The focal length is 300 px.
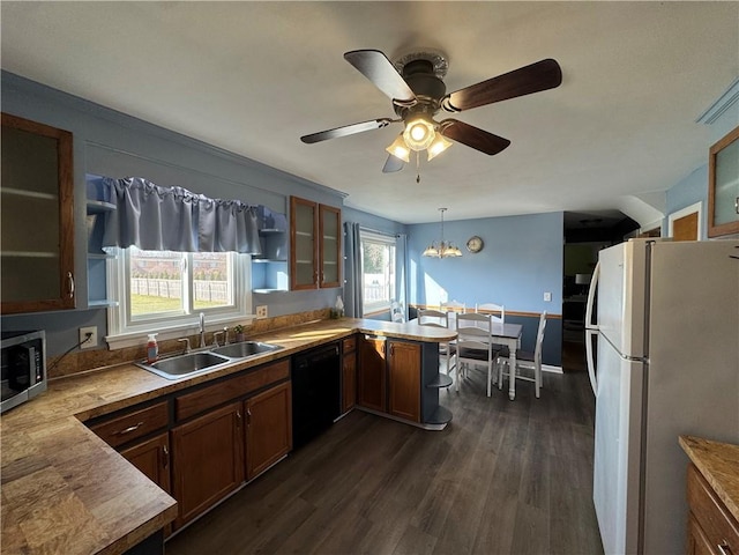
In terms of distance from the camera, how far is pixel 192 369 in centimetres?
221

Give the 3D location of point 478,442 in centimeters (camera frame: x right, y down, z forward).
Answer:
(95, 143, 264)

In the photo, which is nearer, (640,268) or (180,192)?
(640,268)

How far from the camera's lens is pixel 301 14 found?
1.07 meters

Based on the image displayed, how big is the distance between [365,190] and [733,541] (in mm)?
3304

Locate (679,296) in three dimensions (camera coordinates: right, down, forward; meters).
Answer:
(1.20, 0.07, 1.18)

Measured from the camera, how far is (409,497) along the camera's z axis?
1998 mm

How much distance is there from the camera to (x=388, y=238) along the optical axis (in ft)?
17.8

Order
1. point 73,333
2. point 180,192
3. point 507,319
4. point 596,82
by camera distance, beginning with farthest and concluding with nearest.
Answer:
point 507,319
point 180,192
point 73,333
point 596,82

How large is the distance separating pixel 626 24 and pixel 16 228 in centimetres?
260

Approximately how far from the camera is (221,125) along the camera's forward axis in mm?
1908

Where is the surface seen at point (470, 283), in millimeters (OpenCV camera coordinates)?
(1791, 113, 5398)

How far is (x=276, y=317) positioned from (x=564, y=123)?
276cm

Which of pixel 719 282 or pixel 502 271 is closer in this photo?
pixel 719 282

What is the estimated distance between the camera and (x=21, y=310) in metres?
1.37

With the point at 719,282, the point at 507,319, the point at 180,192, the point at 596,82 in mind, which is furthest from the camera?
the point at 507,319

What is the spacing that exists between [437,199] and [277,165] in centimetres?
206

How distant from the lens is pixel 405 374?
9.40 ft

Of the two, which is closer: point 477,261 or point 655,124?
point 655,124

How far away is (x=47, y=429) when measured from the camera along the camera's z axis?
1.18 m

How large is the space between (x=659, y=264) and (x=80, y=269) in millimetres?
2673

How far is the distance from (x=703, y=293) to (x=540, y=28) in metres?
1.16

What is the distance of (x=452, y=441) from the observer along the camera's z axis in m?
2.65
